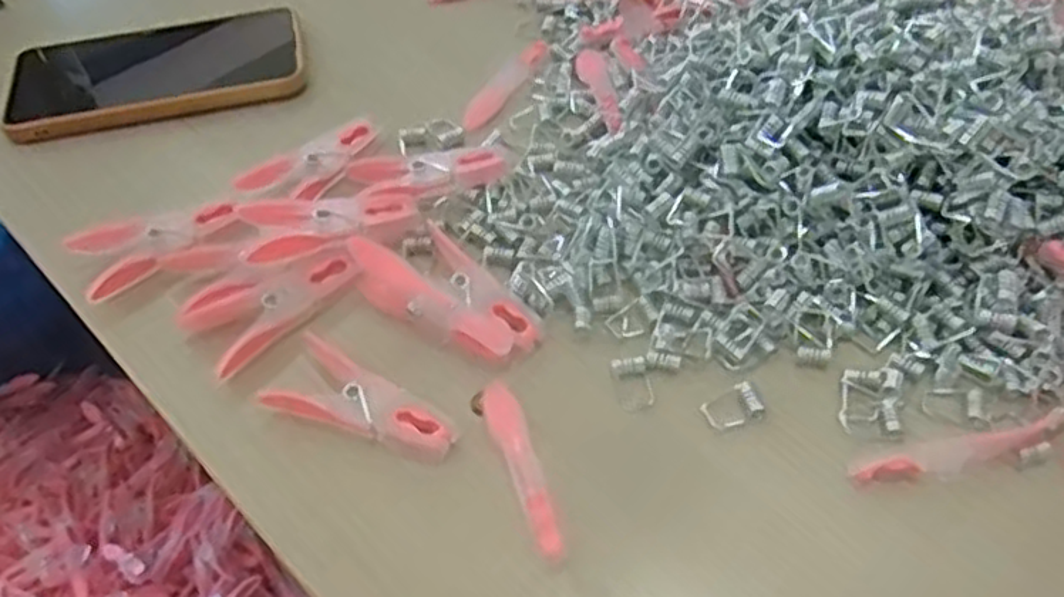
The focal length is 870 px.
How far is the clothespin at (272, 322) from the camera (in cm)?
37.3
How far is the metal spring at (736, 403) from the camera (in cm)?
34.3
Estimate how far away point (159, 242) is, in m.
0.391
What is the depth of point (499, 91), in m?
0.467
